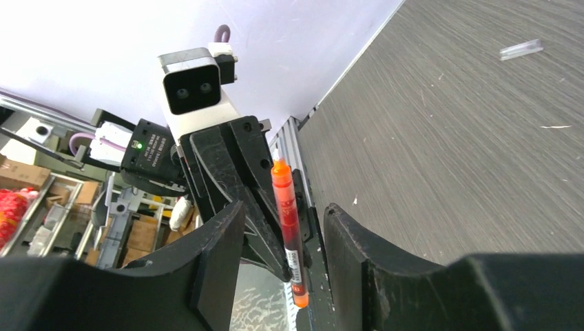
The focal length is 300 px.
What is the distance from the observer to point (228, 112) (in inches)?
9.43

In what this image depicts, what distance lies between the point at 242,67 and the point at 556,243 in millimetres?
692

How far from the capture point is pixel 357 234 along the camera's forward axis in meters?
0.096

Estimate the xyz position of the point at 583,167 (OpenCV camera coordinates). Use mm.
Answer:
(283, -2, 284)

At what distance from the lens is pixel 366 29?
732 mm

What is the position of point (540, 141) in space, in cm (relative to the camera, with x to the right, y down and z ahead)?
(27.4, -3.0, 32.0)

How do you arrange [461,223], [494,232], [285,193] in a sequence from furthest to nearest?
[461,223]
[494,232]
[285,193]

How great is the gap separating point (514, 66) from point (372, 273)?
0.437 metres

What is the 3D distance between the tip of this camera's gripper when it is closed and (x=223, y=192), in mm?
69

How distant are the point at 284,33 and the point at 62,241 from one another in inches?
154.85

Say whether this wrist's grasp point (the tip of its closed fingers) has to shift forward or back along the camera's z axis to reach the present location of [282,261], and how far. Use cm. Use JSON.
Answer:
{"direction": "forward", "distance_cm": 3.2}

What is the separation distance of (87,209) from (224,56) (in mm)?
4358

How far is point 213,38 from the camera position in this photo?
700 millimetres

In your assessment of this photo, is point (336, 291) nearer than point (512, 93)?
Yes

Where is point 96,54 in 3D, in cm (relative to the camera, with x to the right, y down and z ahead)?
(-44.8, -26.7, 68.9)

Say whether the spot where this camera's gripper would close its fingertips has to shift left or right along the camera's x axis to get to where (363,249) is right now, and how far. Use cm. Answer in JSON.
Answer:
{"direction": "right", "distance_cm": 2.4}

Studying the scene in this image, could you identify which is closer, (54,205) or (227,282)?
(227,282)

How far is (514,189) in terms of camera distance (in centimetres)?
32.6

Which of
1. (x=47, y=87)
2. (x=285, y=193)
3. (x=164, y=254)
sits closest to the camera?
(x=164, y=254)

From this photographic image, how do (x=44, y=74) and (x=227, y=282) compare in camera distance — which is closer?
(x=227, y=282)

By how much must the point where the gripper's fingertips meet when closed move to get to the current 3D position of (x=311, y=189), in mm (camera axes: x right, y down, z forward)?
(55, 28, 517)

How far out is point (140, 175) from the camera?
0.278 m

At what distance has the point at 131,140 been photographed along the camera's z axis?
0.887ft

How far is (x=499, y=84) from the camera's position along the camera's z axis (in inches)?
14.98

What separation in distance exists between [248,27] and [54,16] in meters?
0.408

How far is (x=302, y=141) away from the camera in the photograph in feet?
2.544

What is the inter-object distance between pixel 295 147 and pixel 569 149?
1.843ft
